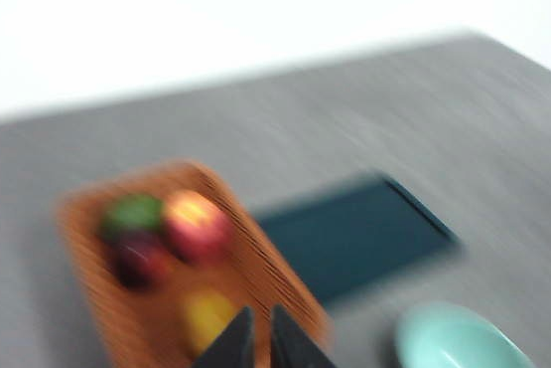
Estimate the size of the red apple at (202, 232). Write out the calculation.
Actual span ≈ 9.2 cm
Edges: (163, 207), (225, 248)
Apparent span = sqrt((225 - 163)^2 + (248 - 207)^2) = 74 px
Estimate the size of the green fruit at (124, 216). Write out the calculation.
Actual span ≈ 7.0 cm
Edges: (102, 223), (161, 207)
Apparent span = sqrt((161 - 102)^2 + (223 - 207)^2) = 61 px
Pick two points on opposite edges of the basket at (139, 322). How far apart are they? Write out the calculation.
Actual span ≈ 19.8 cm
Edges: (95, 317), (275, 248)
Apparent span = sqrt((275 - 95)^2 + (317 - 248)^2) = 193 px
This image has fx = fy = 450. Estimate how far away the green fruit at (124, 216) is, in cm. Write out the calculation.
Depth = focal length * actual span / apparent span = 450 * 7.0 / 61 = 51.6 cm
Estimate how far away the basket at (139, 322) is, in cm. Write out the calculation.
Depth = focal length * actual span / apparent span = 450 * 19.8 / 193 = 46.2 cm
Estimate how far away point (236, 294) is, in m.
0.519
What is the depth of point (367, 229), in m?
0.625
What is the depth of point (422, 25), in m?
1.076
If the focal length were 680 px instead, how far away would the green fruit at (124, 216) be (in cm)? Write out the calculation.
Depth = focal length * actual span / apparent span = 680 * 7.0 / 61 = 78.0 cm
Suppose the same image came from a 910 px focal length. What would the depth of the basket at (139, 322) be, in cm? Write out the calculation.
Depth = focal length * actual span / apparent span = 910 * 19.8 / 193 = 93.4 cm
